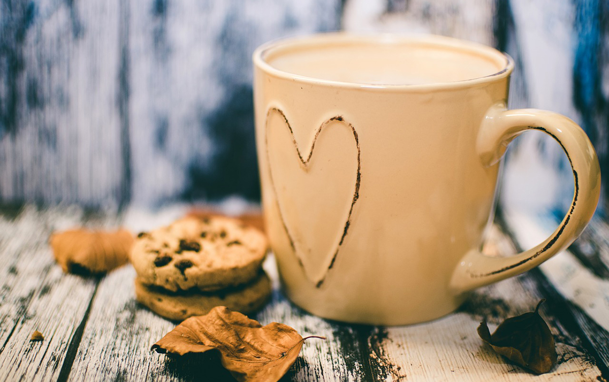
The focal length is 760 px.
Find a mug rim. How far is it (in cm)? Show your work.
Location: (381, 38)
Edge pixels: (252, 55), (513, 62)
Apparent span = sqrt((513 - 252)**2 + (62 - 55)**2) = 261 px
Actual span ~ 10.6 cm
Depth = focal length * actual span / apparent span = 760 * 10.6 / 261 = 30.9 cm
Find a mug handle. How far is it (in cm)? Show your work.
Location: (576, 213)
Edge pixels: (503, 279), (560, 115)
Apparent span = sqrt((560 - 503)**2 + (279 - 115)**2) = 174 px
Actual span ~ 6.0 cm
Depth = focal length * actual span / apparent span = 760 * 6.0 / 174 = 26.2 cm
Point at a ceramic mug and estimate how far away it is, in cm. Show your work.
Location: (395, 171)
Edge pixels: (256, 125), (579, 232)
Apparent span = sqrt((579 - 256)**2 + (232 - 125)**2) = 340 px
Actual span ~ 12.2 cm
Depth = focal length * actual span / apparent span = 760 * 12.2 / 340 = 27.3 cm
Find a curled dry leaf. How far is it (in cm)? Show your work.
Location: (91, 250)
Edge pixels: (53, 251), (130, 247)
Apparent span = sqrt((130 - 53)**2 + (251 - 247)**2) = 77 px
Actual span ~ 3.3 cm
Depth = focal length * actual span / apparent span = 760 * 3.3 / 77 = 32.6 cm
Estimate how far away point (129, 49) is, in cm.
36.3
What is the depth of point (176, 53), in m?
0.364
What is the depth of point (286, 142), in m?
0.275
